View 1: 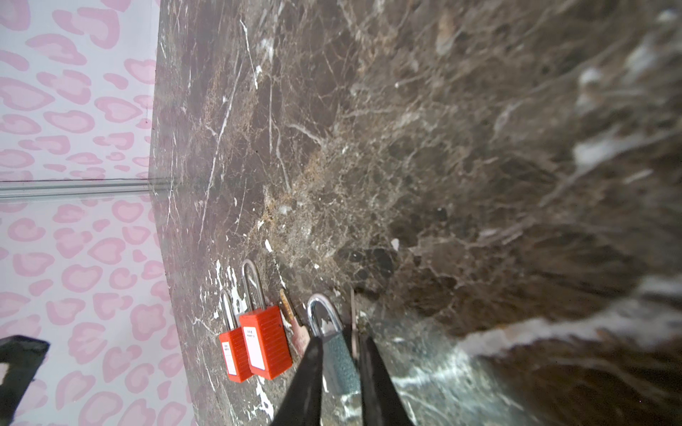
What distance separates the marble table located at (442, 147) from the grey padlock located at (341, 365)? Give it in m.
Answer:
0.110 metres
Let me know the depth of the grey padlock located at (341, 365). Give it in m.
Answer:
0.125 metres
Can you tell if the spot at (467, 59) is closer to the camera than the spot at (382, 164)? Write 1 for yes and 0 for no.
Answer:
1
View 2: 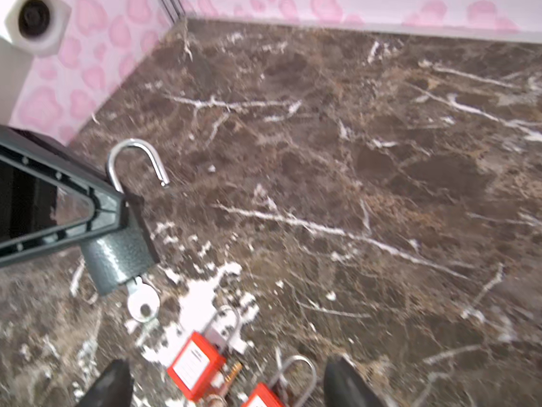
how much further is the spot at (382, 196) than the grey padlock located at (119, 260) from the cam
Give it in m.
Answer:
0.224 metres
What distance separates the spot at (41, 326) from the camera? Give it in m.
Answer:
0.407 metres
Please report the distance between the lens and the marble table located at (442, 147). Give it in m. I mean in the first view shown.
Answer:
0.087 metres
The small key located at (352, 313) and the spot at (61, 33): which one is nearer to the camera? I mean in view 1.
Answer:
the small key located at (352, 313)
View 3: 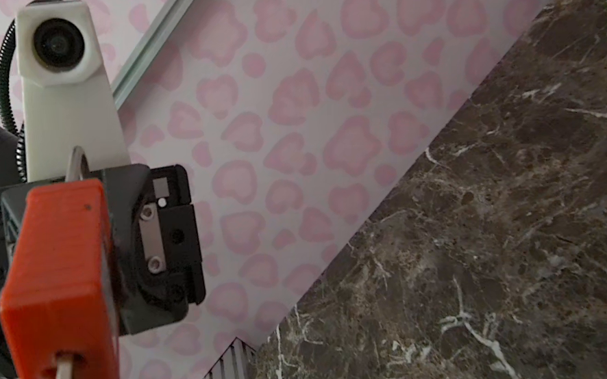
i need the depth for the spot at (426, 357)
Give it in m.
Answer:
0.494 metres
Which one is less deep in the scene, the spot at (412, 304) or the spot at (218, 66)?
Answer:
the spot at (412, 304)
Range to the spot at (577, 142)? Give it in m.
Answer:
0.511 metres
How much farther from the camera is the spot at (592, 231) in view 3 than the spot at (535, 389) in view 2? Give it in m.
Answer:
0.187 metres
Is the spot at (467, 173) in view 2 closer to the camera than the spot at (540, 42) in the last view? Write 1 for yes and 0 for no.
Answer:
1
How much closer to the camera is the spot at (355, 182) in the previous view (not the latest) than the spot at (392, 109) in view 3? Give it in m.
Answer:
0.366 metres
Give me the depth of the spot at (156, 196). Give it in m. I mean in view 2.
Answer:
0.461 metres
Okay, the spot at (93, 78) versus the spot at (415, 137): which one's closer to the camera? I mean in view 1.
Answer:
the spot at (415, 137)
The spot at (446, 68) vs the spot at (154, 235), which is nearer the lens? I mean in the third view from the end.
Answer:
the spot at (446, 68)
